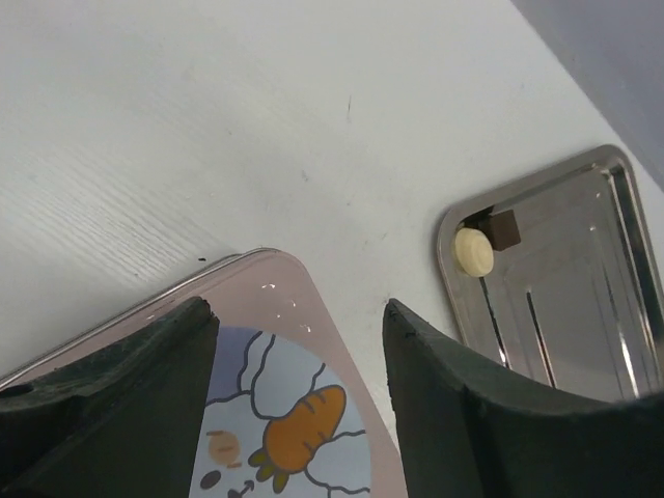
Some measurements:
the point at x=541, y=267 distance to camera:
39.1 cm
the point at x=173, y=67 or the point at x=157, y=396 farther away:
The point at x=173, y=67
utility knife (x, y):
Not visible
